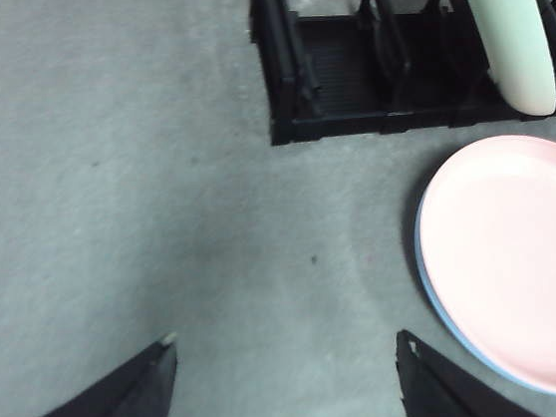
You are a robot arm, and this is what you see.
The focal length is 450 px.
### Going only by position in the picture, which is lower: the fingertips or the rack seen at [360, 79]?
The fingertips

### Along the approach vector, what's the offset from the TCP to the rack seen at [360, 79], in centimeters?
31.4 cm

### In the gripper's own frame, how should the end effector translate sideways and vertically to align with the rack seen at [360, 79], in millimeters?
Right 62 mm, up 62 mm

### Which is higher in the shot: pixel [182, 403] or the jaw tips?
The jaw tips

